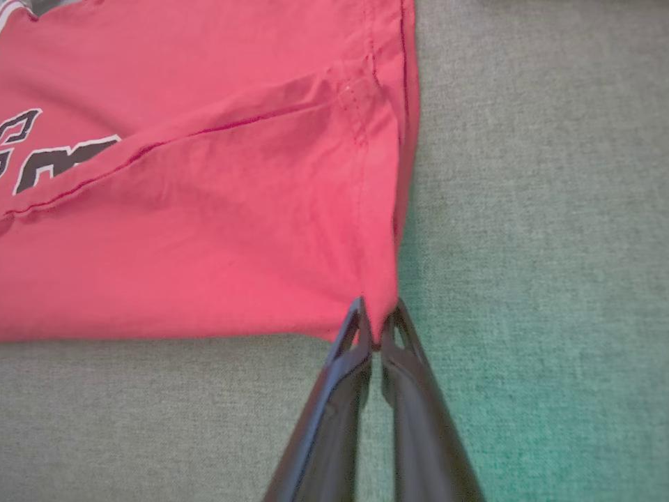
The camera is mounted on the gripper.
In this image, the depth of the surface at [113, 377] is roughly 5.9in.
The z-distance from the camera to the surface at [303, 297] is 4.9in.
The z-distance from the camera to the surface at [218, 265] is 5.6in.
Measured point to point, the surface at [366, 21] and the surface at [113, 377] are 7.4in apart.
